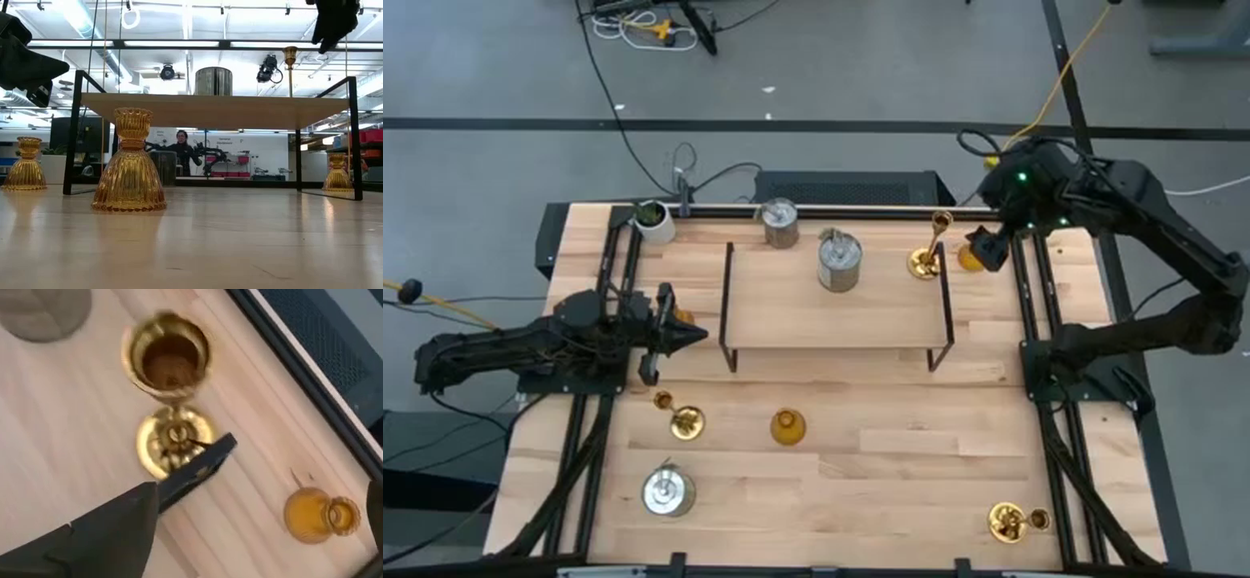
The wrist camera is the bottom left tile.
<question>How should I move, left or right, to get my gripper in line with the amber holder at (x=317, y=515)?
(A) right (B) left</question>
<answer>(A)</answer>
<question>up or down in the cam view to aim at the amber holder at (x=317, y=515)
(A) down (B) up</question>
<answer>(A)</answer>
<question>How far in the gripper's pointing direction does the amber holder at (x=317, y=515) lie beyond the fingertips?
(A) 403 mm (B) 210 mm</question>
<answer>(B)</answer>
